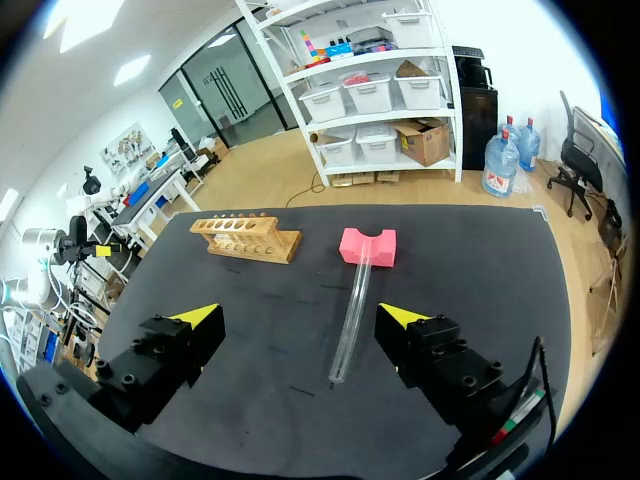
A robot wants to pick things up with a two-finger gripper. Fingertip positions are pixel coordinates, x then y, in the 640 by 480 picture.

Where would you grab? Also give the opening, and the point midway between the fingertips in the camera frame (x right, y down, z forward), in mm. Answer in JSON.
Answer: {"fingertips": [[347, 275], [380, 275]], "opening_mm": 51, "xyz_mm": [84, 63, 302]}

